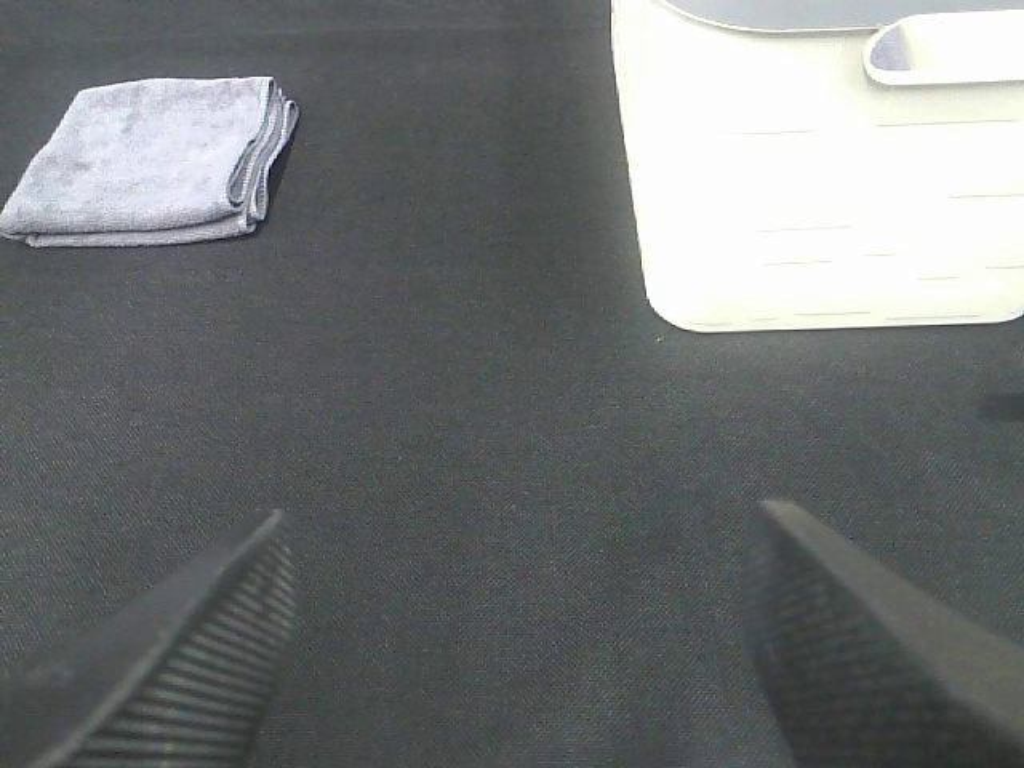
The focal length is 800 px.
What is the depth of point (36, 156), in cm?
56.3
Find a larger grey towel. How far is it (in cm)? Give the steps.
Location: (162, 160)
Edges: (30, 164), (273, 160)
Apparent span = sqrt((273 - 30)**2 + (164 - 160)**2) = 243 px
Physical span ~ 16.4 cm
Depth = focal length * physical span / apparent span = 800 * 16.4 / 243 = 54.0 cm
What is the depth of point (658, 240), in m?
0.45
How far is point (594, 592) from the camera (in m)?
0.37
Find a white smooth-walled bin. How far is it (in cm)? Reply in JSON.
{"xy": [826, 175], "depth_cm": 37.5}
